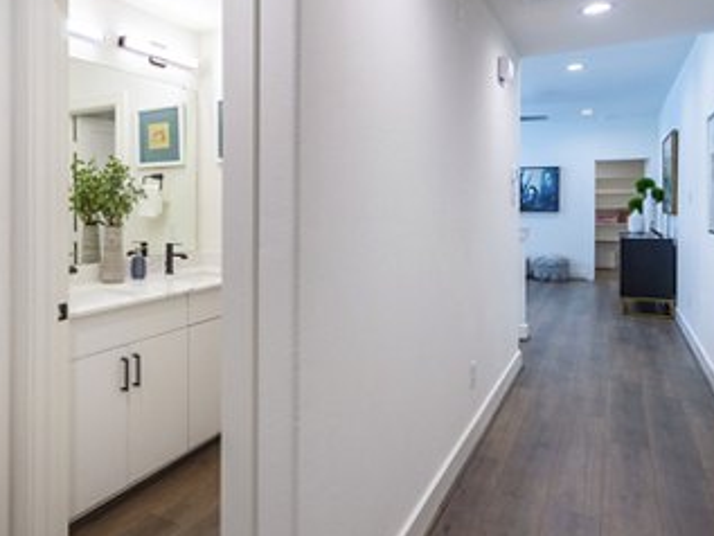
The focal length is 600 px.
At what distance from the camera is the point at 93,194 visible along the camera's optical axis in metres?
2.73

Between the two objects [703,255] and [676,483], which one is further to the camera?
[703,255]

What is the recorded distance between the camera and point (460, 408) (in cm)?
289

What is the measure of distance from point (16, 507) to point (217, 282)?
1.43m

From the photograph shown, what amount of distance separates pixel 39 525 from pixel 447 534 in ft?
4.75

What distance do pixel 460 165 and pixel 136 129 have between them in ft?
5.63

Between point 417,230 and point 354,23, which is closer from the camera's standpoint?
point 354,23

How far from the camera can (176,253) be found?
330cm

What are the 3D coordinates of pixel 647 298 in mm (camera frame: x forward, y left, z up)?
(6781, -2936, -318)

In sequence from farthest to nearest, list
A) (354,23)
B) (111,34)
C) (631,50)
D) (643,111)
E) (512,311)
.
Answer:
(643,111)
(631,50)
(512,311)
(111,34)
(354,23)

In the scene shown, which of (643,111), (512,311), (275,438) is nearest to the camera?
(275,438)

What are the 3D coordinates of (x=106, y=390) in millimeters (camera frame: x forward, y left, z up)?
(2173, 969, -474)

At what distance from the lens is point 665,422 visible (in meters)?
3.63

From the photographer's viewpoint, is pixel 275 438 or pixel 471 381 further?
pixel 471 381

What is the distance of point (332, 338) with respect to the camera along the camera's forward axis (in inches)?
59.4

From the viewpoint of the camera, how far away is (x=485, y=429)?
132 inches

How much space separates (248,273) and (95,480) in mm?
1392

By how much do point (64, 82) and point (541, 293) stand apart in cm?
744

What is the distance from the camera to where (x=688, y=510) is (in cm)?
263

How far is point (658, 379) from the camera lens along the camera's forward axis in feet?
14.6

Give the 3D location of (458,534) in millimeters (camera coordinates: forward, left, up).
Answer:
(2312, -357, -996)

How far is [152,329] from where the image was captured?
2.42m

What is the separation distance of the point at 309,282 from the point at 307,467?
431 mm
